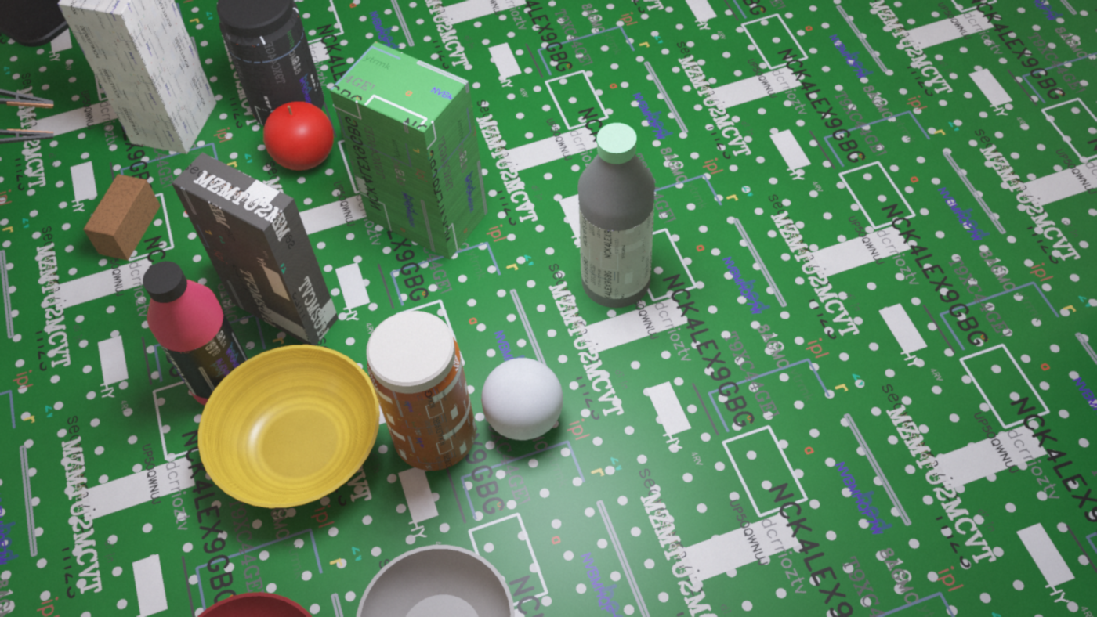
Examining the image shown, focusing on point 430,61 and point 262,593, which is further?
point 430,61

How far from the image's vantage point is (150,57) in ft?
3.41

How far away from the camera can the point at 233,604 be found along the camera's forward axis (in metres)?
0.86

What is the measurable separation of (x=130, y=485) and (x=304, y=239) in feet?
0.83

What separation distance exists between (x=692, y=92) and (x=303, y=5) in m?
0.44

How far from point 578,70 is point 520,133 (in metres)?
0.10

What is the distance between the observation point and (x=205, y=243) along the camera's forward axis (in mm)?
951

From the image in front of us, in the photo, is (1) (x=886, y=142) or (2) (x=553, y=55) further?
(2) (x=553, y=55)

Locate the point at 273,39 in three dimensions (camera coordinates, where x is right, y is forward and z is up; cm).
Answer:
(-25.3, 104.5, 24.7)

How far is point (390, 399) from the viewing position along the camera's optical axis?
0.83 m

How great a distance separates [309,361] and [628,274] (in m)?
0.28

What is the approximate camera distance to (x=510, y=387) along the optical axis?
0.90 m

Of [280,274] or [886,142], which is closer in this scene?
[280,274]

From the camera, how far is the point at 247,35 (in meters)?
1.04

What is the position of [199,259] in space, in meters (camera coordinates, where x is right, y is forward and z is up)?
(-0.326, 1.064, 0.046)

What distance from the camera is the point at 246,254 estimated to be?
3.009 feet

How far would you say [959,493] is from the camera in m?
0.90

